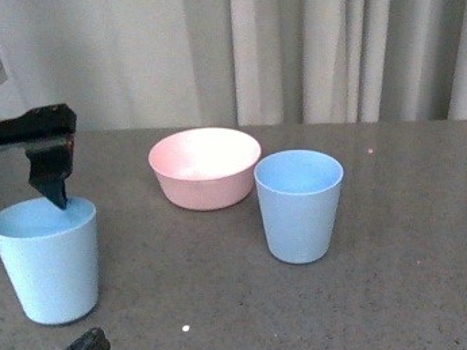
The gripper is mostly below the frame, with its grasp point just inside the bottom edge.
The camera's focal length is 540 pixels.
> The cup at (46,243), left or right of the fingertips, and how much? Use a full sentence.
Seen from the wrist camera, the cup at (46,243) is offset from the fingertips by 17 cm left.
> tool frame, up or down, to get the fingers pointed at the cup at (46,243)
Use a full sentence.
For pointing at the cup at (46,243), the required vertical shift in the gripper's own frame is down.
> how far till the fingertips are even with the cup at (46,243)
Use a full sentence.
In the pointing direction, the distance still to close between the jaws and the cup at (46,243) is 24 cm.
